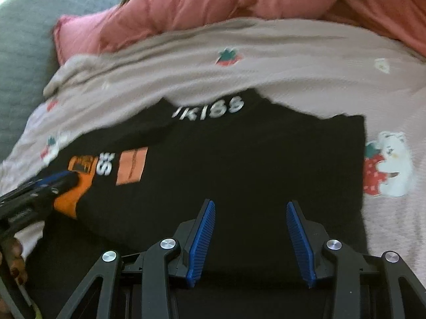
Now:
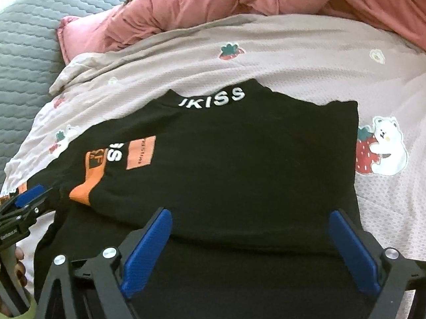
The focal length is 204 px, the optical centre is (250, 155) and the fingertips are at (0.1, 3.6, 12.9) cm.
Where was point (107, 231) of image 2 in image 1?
[97, 250]
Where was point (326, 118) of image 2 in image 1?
[331, 133]
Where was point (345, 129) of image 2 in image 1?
[351, 145]
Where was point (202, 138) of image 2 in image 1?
[196, 153]
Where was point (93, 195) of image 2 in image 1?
[80, 209]
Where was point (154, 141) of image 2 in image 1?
[146, 154]
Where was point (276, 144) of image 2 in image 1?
[277, 162]
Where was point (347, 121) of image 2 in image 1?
[353, 137]
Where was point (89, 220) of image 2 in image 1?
[78, 235]
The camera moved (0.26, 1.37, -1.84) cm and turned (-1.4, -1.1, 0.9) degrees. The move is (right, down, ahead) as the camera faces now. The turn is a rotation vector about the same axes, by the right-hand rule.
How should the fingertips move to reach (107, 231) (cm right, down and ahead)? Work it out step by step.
Same point in image 1: (97, 250)
Lens distortion: too large to triangulate
Depth ≈ 16.6 cm
Right of the camera ≈ -15.3 cm
Down from the camera ≈ 8.1 cm
Offset = (right, down, depth) − fingertips = (-15.3, 8.1, 16.6) − (0.1, 3.6, 12.9) = (-15.4, 4.5, 3.7) cm
Would closing now pinch that exact spot? no
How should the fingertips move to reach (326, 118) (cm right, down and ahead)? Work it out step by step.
Same point in image 1: (331, 133)
Lens distortion: small
With the camera's turn undone = (331, 133) rotated by (1.4, 1.1, -0.9) degrees = (335, 126)
Parallax in x = 335 − 326 = 9 px, too small to triangulate
Depth ≈ 20.9 cm
Right of the camera ≈ 8.3 cm
Down from the camera ≈ -4.0 cm
Offset = (right, down, depth) − fingertips = (8.3, -4.0, 20.9) − (0.1, 3.6, 12.9) = (8.2, -7.6, 8.0) cm
Would closing now pinch that exact spot? no
